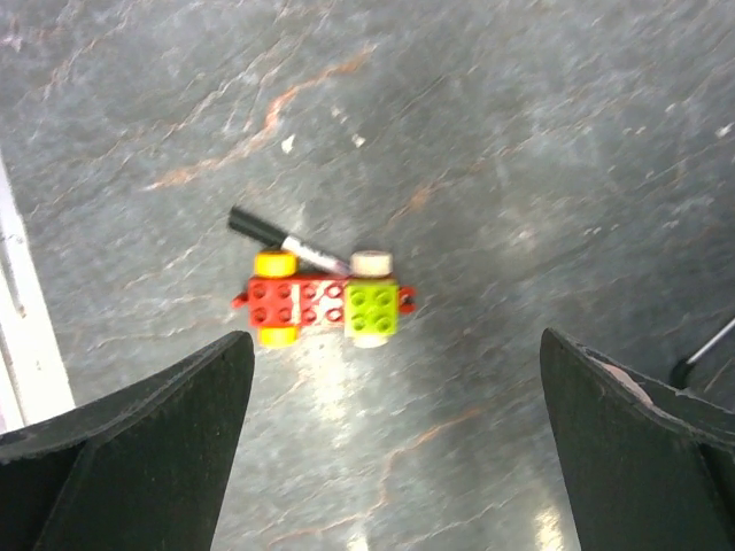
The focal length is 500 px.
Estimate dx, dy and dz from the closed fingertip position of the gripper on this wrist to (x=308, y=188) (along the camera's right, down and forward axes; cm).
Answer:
(-4.8, -7.9, 19.6)

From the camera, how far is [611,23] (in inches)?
13.00

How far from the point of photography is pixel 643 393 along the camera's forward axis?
0.09 meters

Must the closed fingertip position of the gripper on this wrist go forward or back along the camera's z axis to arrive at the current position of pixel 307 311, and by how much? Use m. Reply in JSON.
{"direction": "forward", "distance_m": 0.179}

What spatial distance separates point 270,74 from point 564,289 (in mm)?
257

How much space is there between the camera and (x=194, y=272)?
0.35 m

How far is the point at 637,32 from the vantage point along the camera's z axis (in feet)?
1.09

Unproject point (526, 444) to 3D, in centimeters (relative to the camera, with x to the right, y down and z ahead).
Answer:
(12.6, 13.4, 38.4)

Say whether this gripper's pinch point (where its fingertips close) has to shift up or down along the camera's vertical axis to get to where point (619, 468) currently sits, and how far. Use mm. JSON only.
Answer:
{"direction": "down", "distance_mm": 17}

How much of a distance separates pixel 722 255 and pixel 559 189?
14.2 cm

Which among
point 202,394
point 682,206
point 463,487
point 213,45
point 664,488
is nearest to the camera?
point 664,488

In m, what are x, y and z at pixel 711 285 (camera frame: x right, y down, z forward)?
(0.266, 0.008, 0.365)

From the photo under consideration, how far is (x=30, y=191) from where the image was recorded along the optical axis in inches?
13.41

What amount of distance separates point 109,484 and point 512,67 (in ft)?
1.11

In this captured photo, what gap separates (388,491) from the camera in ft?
1.27

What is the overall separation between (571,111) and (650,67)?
6.5cm

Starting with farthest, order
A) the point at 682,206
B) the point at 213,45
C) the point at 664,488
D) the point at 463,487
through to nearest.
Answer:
the point at 463,487 → the point at 682,206 → the point at 213,45 → the point at 664,488

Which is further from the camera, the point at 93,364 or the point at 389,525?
the point at 389,525

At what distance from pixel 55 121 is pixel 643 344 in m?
0.45

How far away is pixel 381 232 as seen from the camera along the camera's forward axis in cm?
35.1

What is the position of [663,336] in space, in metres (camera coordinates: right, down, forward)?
(0.231, 0.048, 0.372)

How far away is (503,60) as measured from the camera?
0.33m

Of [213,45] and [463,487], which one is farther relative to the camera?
[463,487]

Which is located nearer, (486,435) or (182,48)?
(182,48)

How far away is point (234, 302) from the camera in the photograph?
330mm

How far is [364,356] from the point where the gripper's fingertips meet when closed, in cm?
22.2

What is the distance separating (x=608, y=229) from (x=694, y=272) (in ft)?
0.26
